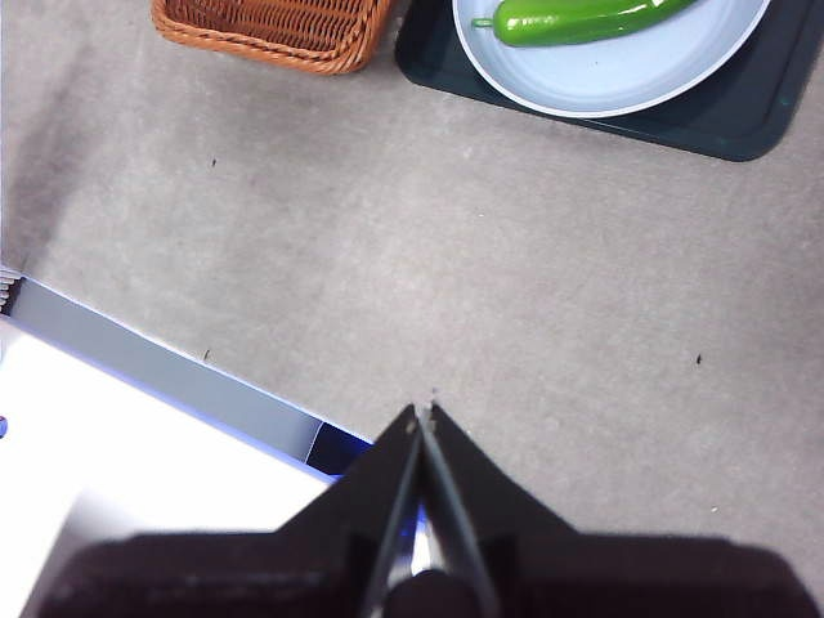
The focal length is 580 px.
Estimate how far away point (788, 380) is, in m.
0.332
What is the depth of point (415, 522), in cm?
11.7
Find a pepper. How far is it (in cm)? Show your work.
Location: (580, 21)
Edges: (473, 23), (657, 23)
Apparent size = 657 − 473 = 184 px
True size ≈ 12.1 cm
Depth = focal length × true size / apparent size = 580 × 12.1 / 184 = 38.1 cm
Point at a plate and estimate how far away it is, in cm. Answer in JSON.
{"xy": [605, 84], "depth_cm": 38.7}
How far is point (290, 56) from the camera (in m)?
0.404
